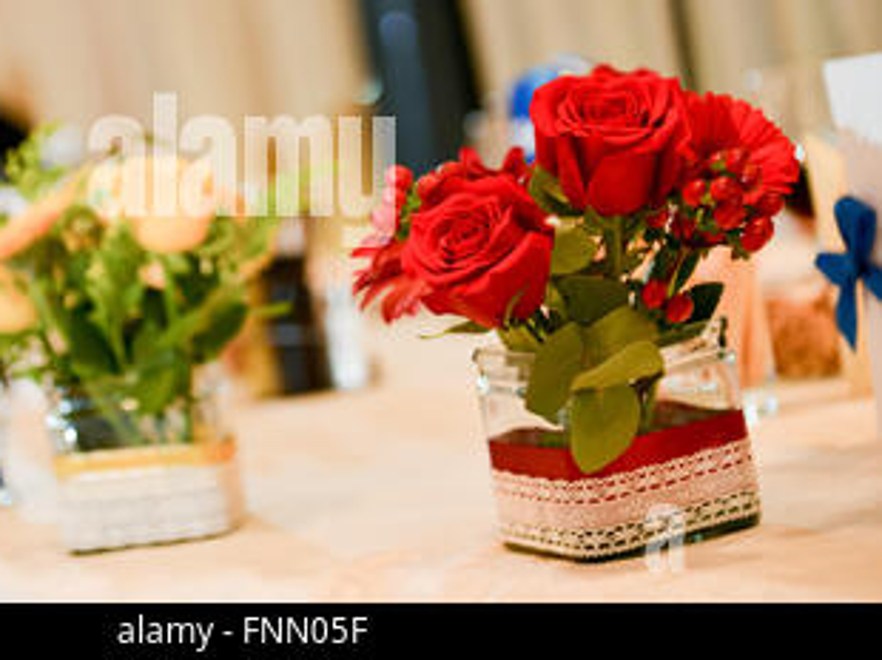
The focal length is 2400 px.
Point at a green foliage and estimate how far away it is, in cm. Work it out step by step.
Position in the image: (126, 311)
Endpoints: (9, 177), (206, 362)
Apparent span = sqrt((206 - 9)^2 + (362 - 177)^2) = 270 px
Actual span: about 13.0 cm
Distance = focal length * actual span / apparent span = 2400 * 13.0 / 270 = 115.6 cm
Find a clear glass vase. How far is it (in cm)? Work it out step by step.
Position in the image: (638, 482)
Endpoints: (493, 473), (749, 448)
Apparent span = sqrt((749 - 493)^2 + (473 - 448)^2) = 257 px
Actual span: about 10.3 cm
Distance = focal length * actual span / apparent span = 2400 * 10.3 / 257 = 96.2 cm
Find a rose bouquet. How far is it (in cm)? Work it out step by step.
Position in the image: (590, 277)
Endpoints: (510, 539), (664, 78)
Apparent span = sqrt((664 - 510)^2 + (539 - 78)^2) = 486 px
Actual span: about 19.0 cm
Distance = focal length * actual span / apparent span = 2400 * 19.0 / 486 = 93.8 cm
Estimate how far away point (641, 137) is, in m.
0.919
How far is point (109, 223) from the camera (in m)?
1.152
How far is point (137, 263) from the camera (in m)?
1.151
